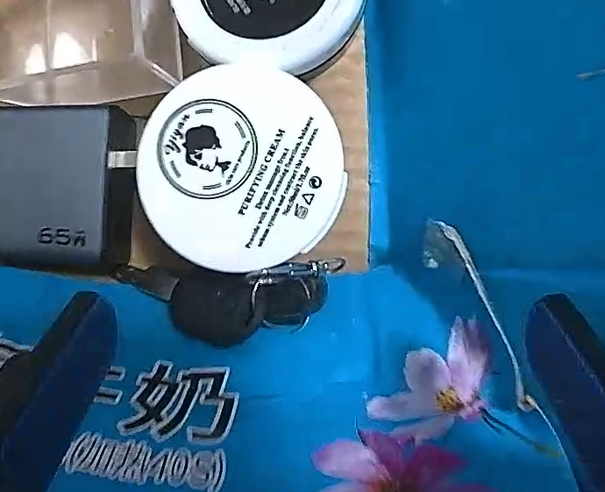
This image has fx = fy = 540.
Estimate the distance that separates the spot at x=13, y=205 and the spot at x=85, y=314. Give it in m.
About 0.097 meters, straight-line.
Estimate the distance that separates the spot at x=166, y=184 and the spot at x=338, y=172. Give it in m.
About 0.053 meters, straight-line.
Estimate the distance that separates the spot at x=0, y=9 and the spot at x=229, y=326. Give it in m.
About 0.173 meters, straight-line.
